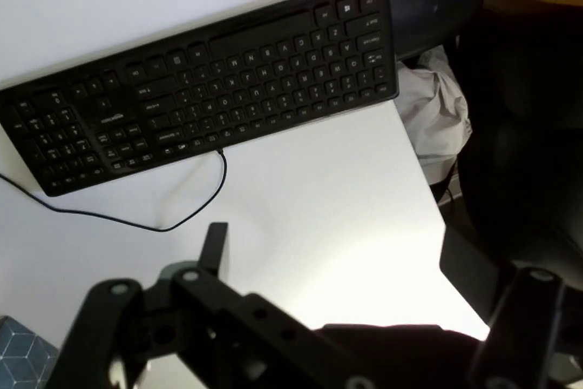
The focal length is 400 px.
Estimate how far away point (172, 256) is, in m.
0.606
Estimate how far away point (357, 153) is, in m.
0.528
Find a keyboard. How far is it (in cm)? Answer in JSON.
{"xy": [285, 65], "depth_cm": 43.6}
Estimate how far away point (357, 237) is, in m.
0.614
